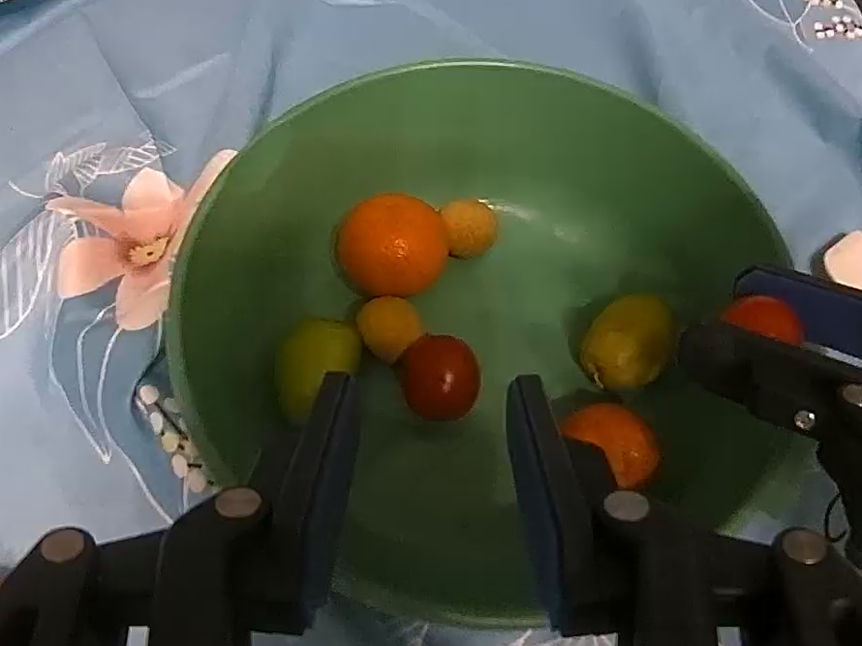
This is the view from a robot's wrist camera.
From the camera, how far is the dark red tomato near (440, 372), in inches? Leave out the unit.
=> 8.2
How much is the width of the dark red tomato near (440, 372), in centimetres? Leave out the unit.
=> 2.9
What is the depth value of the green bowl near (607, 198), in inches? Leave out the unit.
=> 10.2
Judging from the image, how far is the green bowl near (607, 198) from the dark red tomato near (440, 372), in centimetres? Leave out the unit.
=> 11.2
